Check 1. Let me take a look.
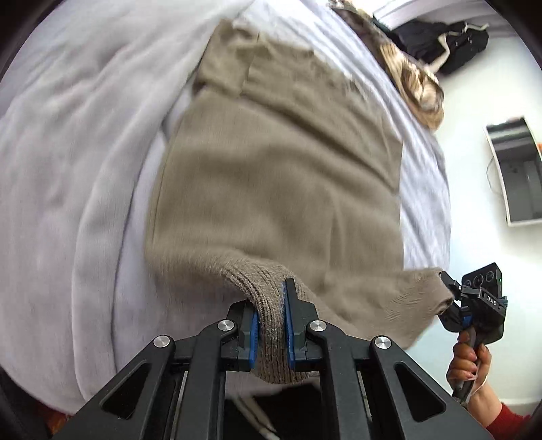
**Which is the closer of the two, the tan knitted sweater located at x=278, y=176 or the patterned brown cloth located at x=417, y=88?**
tan knitted sweater

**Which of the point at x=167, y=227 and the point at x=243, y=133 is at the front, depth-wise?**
point at x=167, y=227

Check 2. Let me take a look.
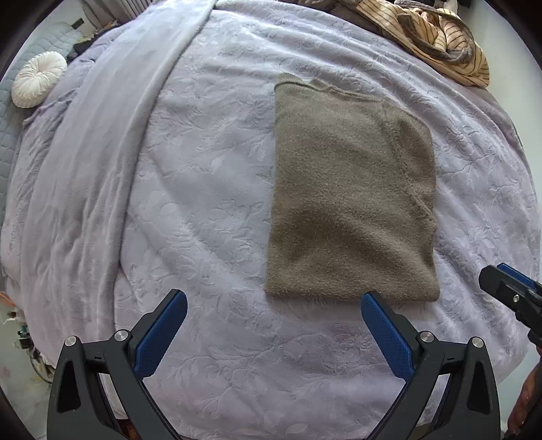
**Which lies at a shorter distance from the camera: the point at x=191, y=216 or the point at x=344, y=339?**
point at x=344, y=339

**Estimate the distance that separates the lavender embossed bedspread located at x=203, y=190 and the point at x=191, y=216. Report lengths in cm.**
3.7

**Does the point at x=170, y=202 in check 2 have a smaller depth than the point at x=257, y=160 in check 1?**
No.

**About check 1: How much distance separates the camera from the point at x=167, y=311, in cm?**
15.8

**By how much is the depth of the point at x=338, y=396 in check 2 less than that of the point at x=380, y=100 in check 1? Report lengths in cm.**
22.1

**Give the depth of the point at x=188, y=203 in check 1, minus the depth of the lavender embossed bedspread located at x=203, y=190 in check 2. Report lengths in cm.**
-7.4

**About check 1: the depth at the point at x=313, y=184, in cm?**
24.5

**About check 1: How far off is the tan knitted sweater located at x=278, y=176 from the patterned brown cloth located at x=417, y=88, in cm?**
73.8

